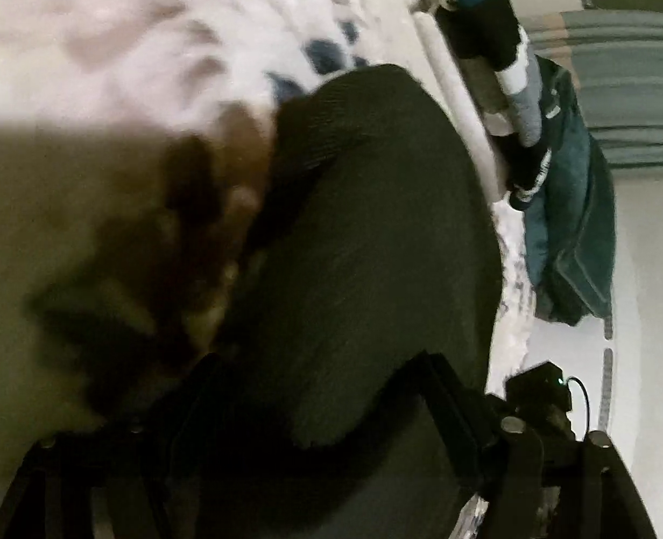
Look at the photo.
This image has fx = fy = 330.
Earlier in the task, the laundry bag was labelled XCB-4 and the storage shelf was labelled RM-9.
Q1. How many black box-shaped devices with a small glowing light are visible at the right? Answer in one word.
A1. One

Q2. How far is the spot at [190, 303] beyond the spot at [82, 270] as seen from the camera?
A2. 2.5 cm

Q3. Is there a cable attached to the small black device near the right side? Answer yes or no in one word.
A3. Yes

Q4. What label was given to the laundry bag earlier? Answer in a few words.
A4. XCB-4

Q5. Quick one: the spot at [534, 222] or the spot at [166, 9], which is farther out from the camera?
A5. the spot at [534, 222]

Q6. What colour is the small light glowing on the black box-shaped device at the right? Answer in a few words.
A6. Green

